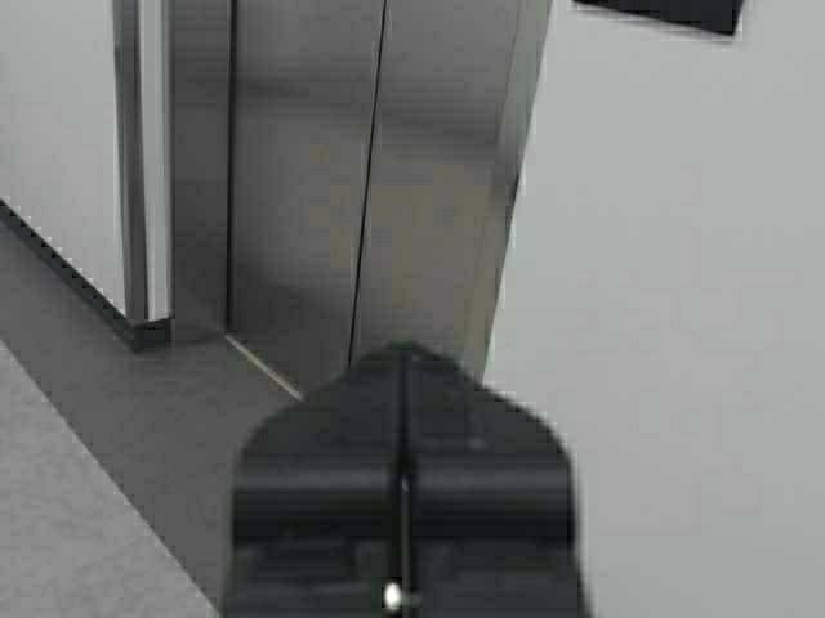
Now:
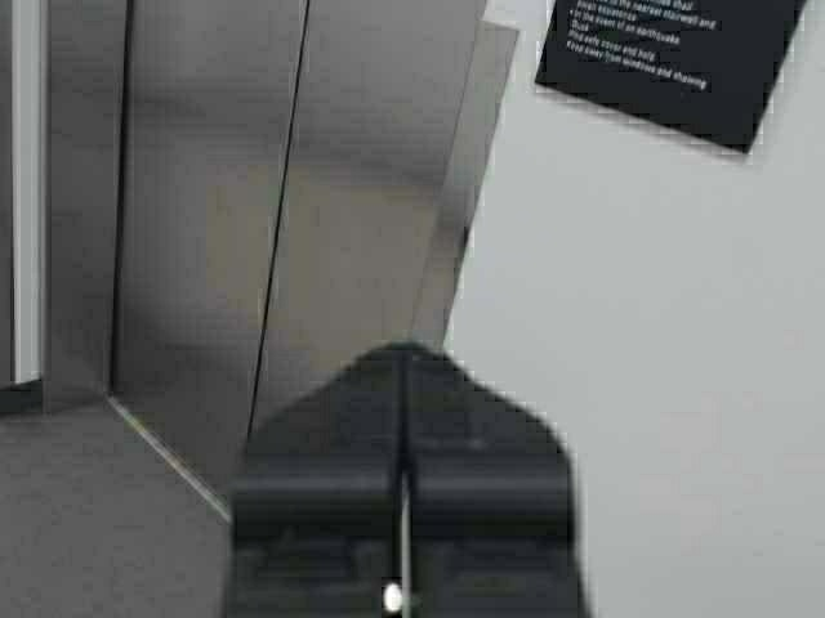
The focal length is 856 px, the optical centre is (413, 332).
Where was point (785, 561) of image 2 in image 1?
[778, 364]
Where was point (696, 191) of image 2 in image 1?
[696, 77]
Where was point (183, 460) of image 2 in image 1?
[293, 383]
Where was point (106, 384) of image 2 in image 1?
[222, 322]
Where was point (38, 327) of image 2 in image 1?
[165, 273]
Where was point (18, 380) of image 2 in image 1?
[152, 318]
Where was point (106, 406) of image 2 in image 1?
[223, 341]
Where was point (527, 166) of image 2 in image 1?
[568, 74]
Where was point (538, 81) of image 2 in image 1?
[572, 4]
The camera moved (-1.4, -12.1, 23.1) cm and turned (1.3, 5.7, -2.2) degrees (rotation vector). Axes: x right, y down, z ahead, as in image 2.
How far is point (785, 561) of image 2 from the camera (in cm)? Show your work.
Match in image 1: (778, 364)
Lens distortion: small
With the camera's turn undone = (778, 364) rotated by (-1.3, -5.7, 2.2) degrees = (680, 394)
Parallax in y = 394 - 561 = -167 px
Pixels from centre = 394 - 332 = 62 px
Depth = (focal length * move down - pixels from centre * move ahead) / parallax = (856 * (-12.1) - 62 * 23.1) / (-167) = (-10357.6 - 1432.2) / (-167) = -11789.8 / (-167) = 70.6 cm
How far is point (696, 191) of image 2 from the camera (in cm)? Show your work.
Match in image 1: (696, 77)
Lens distortion: small
With the camera's turn undone = (696, 77) rotated by (-1.3, -5.7, 2.2) degrees = (612, 114)
Parallax in x = 612 - 696 = -84 px
Pixels from centre = 612 - 413 = 199 px
Depth = (focal length * move right - pixels from centre * move ahead) / parallax = (856 * (-1.4) - 199 * 23.1) / (-84) = (-1198.4 - 4596.9) / (-84) = -5795.3 / (-84) = 69.0 cm
